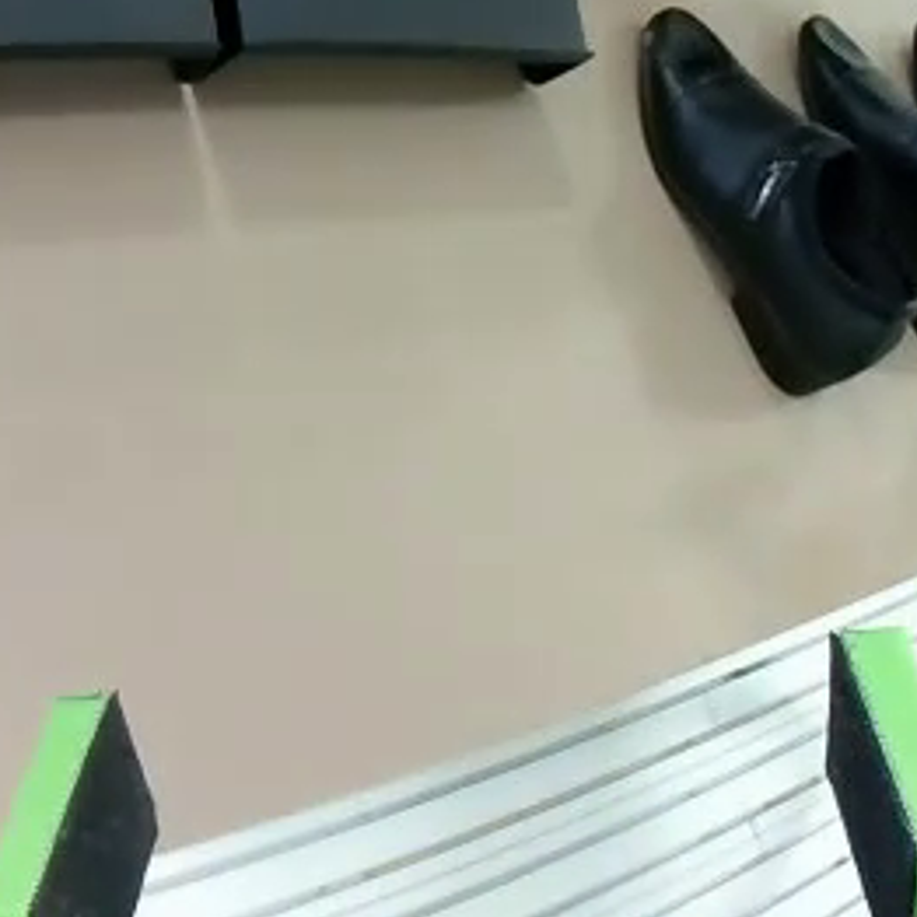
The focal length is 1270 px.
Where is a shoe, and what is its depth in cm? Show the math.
Pixel: (782, 197)
Opposite edges: (694, 228), (847, 144)
Span in the image = √((847 − 694)² + (228 − 144)²) = 175 px
Actual span ≈ 10.5 cm
Depth = focal length × actual span / span in the image = 1270 × 10.5 / 175 = 76.2 cm
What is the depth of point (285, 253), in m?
0.626
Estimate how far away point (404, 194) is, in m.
0.678
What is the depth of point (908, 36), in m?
1.015
